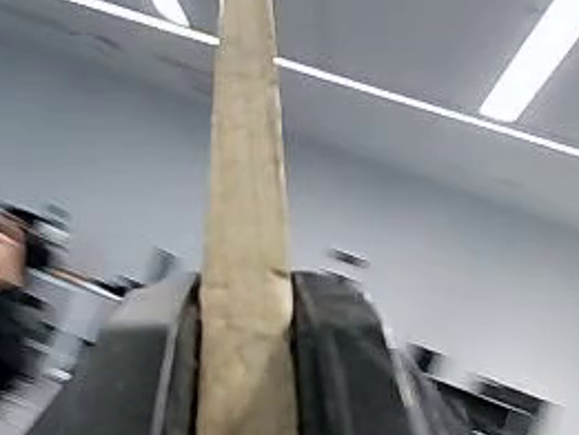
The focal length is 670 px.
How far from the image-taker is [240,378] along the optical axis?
7.8 centimetres

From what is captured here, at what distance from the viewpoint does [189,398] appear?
0.072m

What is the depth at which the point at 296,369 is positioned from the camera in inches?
3.03

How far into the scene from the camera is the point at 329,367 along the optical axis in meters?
0.067

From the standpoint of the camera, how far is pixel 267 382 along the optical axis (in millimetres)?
78
